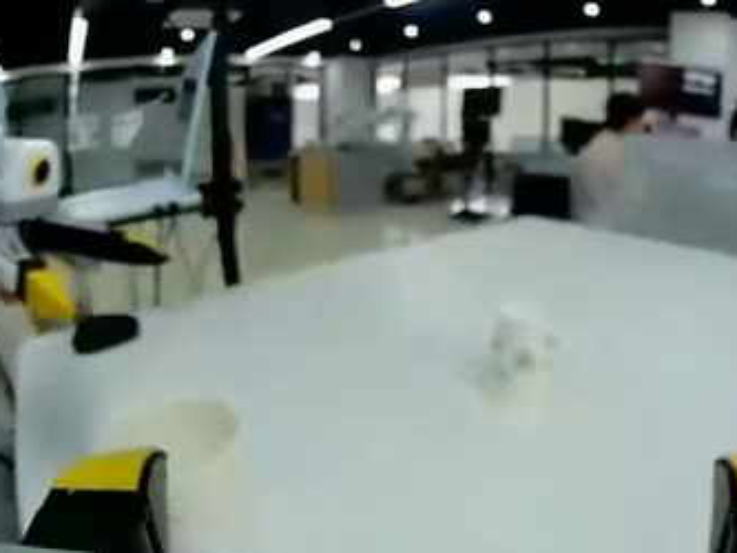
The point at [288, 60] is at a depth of 5.63 metres.
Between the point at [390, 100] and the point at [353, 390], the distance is 5.78 metres.
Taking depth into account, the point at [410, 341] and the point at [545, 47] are 5.90 metres apart.
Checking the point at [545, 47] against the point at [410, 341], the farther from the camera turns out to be the point at [545, 47].
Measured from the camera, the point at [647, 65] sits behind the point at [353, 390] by 1.91 metres.
